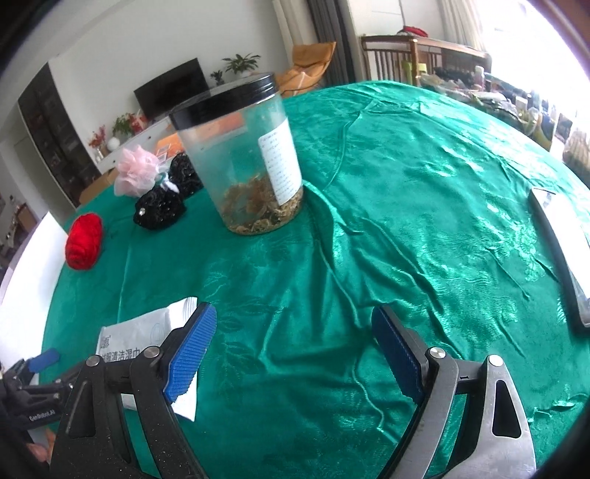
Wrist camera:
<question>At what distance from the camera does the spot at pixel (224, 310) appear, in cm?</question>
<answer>14.6</answer>
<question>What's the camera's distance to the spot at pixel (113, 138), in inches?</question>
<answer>78.4</answer>
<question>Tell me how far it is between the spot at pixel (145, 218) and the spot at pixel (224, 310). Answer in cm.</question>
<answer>16.8</answer>
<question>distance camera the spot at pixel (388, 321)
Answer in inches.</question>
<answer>3.5</answer>
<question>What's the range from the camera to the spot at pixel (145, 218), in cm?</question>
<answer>22.7</answer>
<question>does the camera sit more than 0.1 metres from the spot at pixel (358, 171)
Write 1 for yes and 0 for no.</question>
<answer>1</answer>
